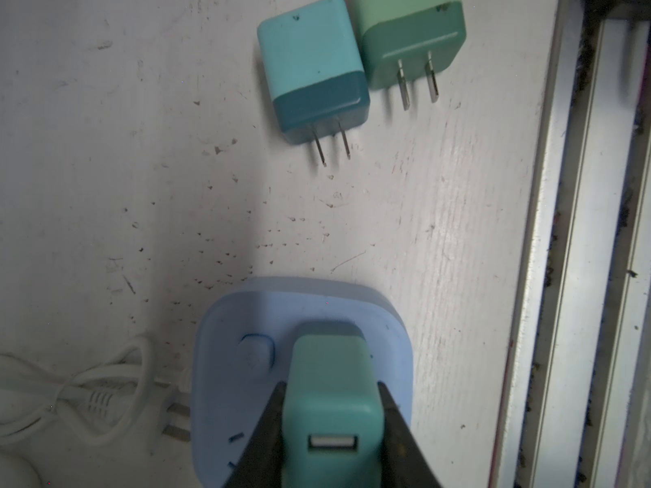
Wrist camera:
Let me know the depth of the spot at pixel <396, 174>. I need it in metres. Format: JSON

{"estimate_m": 0.139}

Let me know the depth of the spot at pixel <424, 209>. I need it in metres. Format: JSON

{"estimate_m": 0.139}

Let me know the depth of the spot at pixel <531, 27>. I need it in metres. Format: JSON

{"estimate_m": 0.128}

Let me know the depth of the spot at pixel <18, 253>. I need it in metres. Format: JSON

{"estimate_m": 0.161}

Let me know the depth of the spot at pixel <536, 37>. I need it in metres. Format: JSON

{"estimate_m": 0.128}

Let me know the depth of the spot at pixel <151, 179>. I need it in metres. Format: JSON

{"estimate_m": 0.150}

